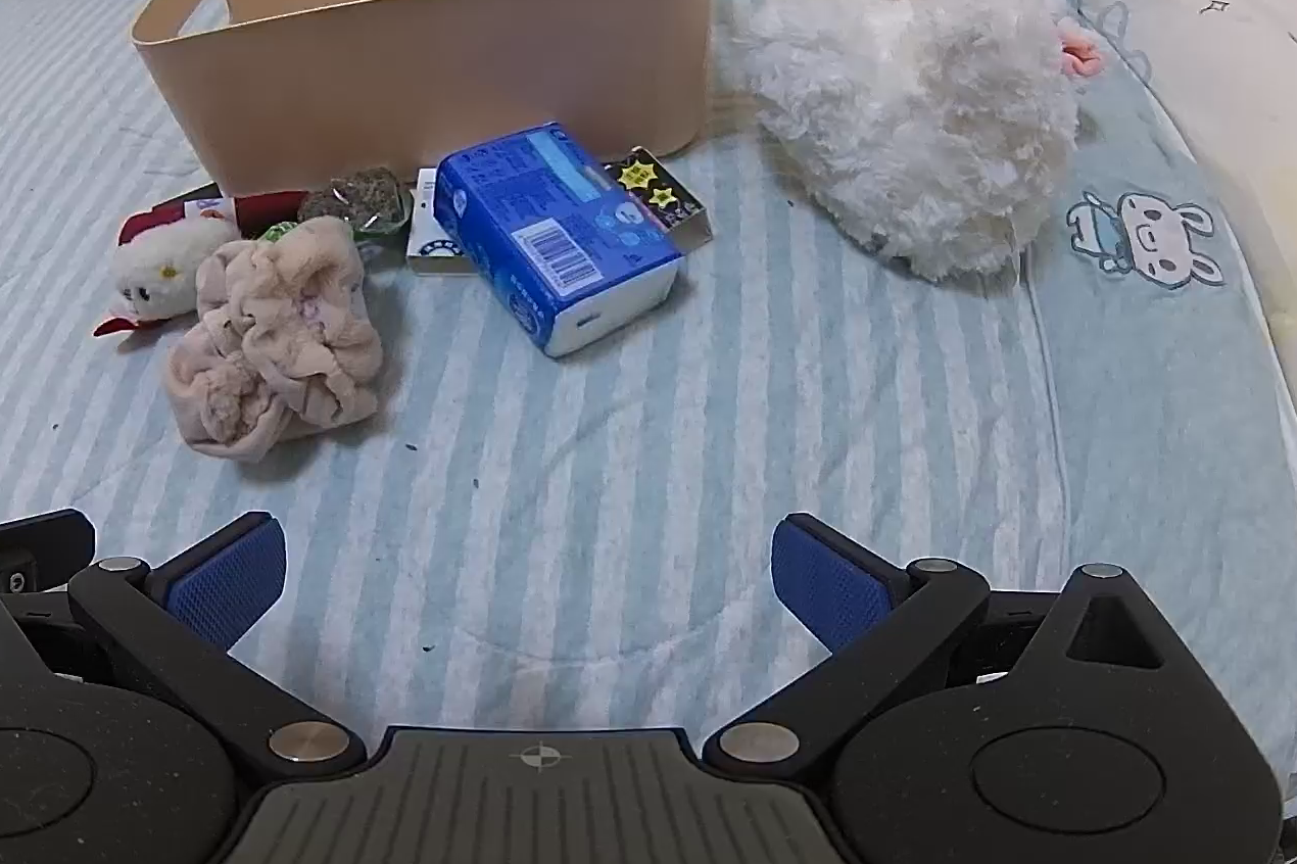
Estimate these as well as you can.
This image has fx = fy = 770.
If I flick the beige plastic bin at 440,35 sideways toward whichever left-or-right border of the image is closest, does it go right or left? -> Left
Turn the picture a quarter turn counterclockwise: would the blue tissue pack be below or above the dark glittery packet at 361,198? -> Above
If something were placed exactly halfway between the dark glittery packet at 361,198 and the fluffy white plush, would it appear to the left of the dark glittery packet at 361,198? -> No
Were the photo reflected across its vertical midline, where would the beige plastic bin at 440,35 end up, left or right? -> Right
